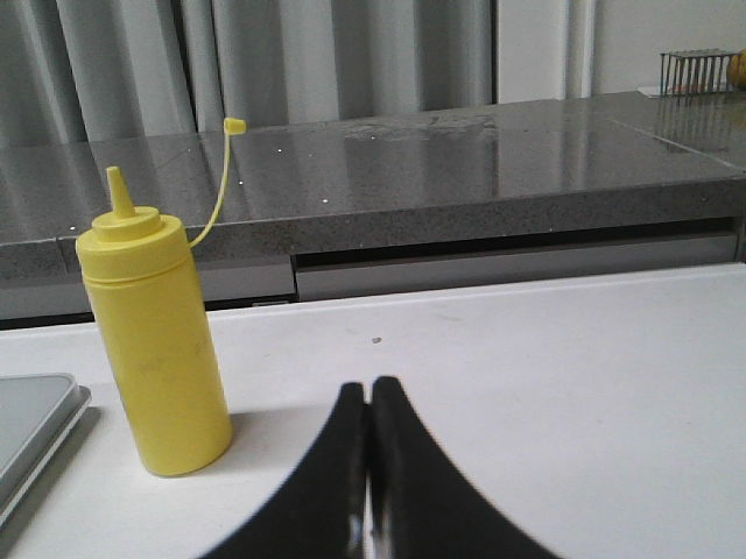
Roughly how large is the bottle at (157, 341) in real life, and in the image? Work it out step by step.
Real span ~ 20.3 cm
Opposite edges: (109, 167), (193, 469)
Span in the image = sqrt((193 - 109)**2 + (469 - 167)**2) = 313 px
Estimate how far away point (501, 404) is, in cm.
42.4
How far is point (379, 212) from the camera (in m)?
0.566
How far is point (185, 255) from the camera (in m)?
0.350
